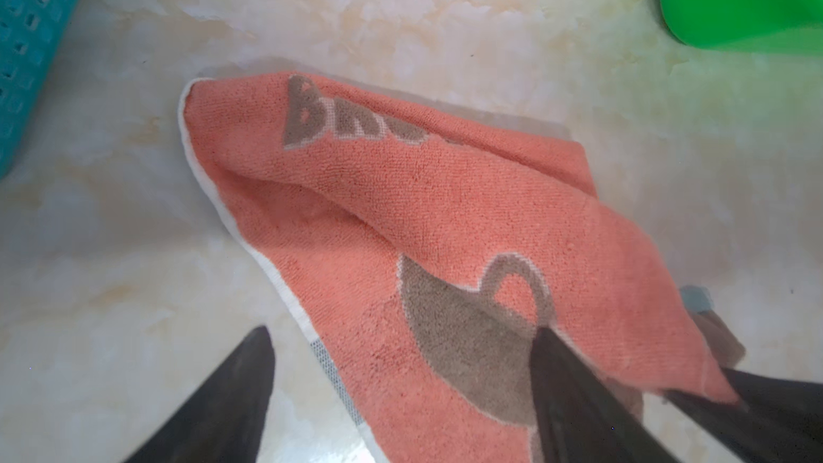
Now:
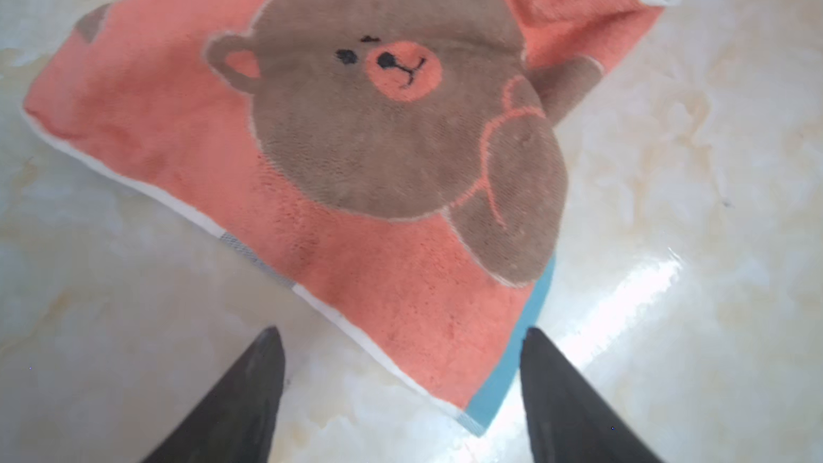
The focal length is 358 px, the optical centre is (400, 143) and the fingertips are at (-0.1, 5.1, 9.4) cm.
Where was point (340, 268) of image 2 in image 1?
[411, 426]
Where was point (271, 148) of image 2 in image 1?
[410, 295]
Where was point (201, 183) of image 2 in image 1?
[317, 282]
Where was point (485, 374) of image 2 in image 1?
out of view
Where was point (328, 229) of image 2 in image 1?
[421, 389]
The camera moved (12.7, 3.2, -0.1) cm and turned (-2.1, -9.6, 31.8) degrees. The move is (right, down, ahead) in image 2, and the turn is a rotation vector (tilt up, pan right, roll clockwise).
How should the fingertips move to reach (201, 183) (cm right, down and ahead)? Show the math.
In image 1: (317, 282)
Lens distortion: small
Without the rotation = (317, 282) rotated by (2.1, 9.6, -31.8) degrees = (456, 273)
Disparity in x = 456 - 201 = 255 px
Pixels from centre = 456 - 400 = 56 px
Depth = (focal length * move right - pixels from centre * move ahead) / disparity = (358 * 12.7 - 56 * (-0.1)) / 255 = (4546.6 - (-5.6)) / 255 = 4552.2 / 255 = 17.9 cm
Right of the camera ~ -9.9 cm
Down from the camera ~ 1.8 cm
Offset = (right, down, depth) - fingertips = (-9.9, 1.8, 17.9) - (-0.1, 5.1, 9.4) = (-9.8, -3.3, 8.5) cm
Between the fingers? no
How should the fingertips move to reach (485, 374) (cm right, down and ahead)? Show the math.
In image 1: out of view, so can't triangulate
Estimated depth ~ 16.9 cm
Right of the camera ~ 4.0 cm
Down from the camera ~ 10.2 cm
Offset = (right, down, depth) - fingertips = (4.0, 10.2, 16.9) - (-0.1, 5.1, 9.4) = (4.1, 5.1, 7.5) cm
Between the fingers? no
